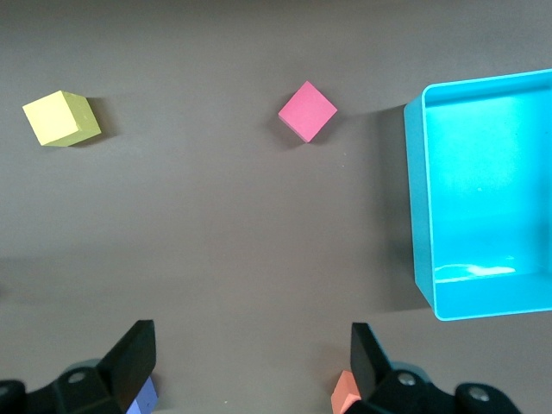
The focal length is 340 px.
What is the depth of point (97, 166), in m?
0.546
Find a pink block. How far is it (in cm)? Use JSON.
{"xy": [307, 111], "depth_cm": 46.9}
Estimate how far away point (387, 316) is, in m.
0.576
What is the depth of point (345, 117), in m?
0.522
